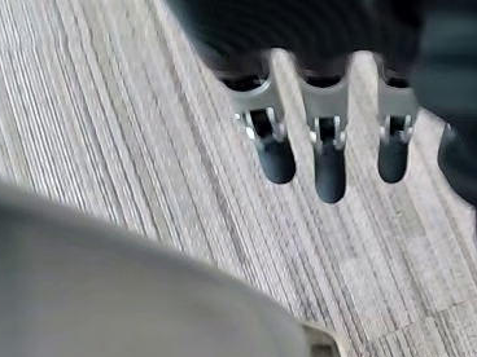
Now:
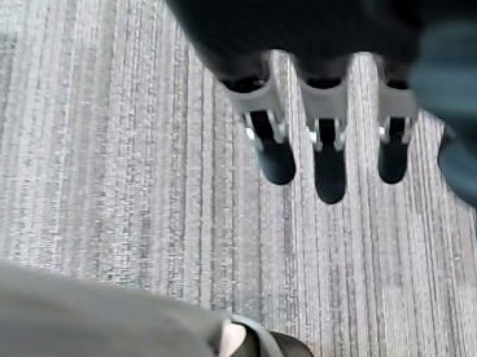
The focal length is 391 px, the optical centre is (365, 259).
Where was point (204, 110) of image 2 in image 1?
[122, 157]
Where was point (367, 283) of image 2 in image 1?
[324, 264]
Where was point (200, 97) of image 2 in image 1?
[114, 146]
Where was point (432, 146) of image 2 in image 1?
hidden
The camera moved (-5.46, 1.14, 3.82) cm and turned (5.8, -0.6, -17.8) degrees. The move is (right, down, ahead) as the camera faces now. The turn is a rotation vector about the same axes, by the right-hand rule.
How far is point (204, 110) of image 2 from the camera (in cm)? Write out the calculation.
In image 1: (122, 157)
Lens distortion: small
Without the rotation = (122, 157) rotated by (-5.8, 0.6, 17.8) degrees = (170, 132)
Parallax in x = 170 - 204 = -34 px
Pixels from centre = 170 - 365 = -195 px
Depth = (focal length · move right - pixels from centre · move ahead) / parallax = (391 · (-5.46) - (-195) · 3.82) / (-34) = (-2134.86 - (-744.9)) / (-34) = -1389.96 / (-34) = 40.9 cm
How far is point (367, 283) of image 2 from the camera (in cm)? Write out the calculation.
In image 1: (324, 264)
Lens distortion: small
Without the rotation = (324, 264) rotated by (-5.8, 0.6, 17.8) degrees = (322, 291)
Parallax in x = 322 - 367 = -45 px
Pixels from centre = 322 - 365 = -43 px
Depth = (focal length · move right - pixels from centre · move ahead) / parallax = (391 · (-5.46) - (-43) · 3.82) / (-45) = (-2134.86 - (-164.26)) / (-45) = -1970.6 / (-45) = 43.8 cm
